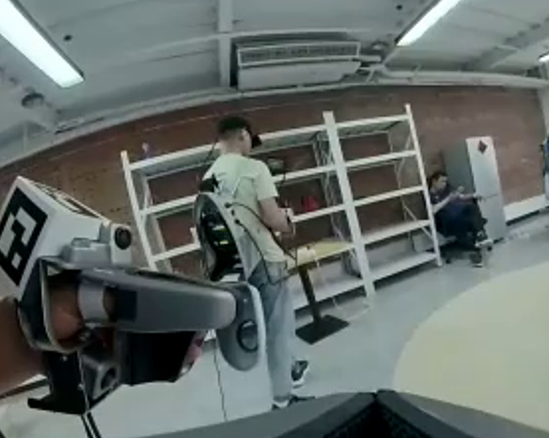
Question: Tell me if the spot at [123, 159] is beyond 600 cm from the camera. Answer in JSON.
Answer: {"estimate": false}

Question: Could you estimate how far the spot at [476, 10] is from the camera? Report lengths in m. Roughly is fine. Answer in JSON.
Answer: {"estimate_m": 2.55}

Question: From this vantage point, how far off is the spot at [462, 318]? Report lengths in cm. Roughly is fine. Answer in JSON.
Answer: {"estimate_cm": 58}

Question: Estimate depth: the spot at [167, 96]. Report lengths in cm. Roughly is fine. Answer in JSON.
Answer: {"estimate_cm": 378}

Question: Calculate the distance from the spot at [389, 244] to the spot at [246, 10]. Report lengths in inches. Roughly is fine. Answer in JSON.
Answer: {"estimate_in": 125}

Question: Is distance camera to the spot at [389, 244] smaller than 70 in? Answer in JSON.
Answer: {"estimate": false}

